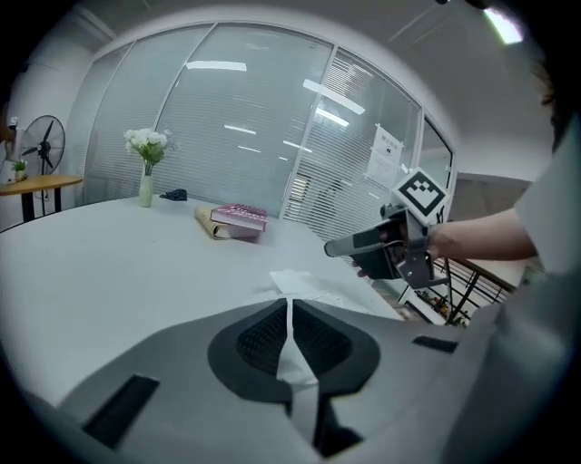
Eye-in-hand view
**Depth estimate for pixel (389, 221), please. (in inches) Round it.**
7 in

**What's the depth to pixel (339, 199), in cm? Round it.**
99 cm

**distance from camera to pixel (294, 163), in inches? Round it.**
34 in

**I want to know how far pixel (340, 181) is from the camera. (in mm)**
944 mm

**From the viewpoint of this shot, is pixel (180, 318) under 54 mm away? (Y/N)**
N

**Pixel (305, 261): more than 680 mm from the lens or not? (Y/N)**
N

